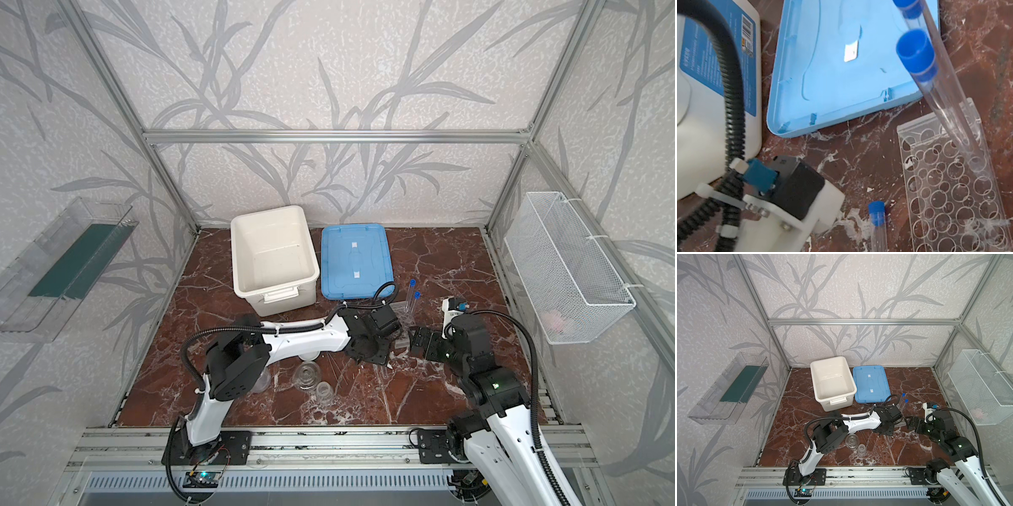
The point at (986, 197) lies at roughly 24 centimetres from the camera.
Weighing the point at (774, 197) against the point at (1009, 95) for camera distance, the nearer is the point at (774, 197).
Between the point at (1009, 95) and the point at (822, 30), the distance is 29 centimetres.
The real-world distance between the point at (1007, 96) and the point at (848, 127) is approximately 19 centimetres.
The point at (951, 167) lies at a distance from the point at (986, 197) of about 4 centimetres.
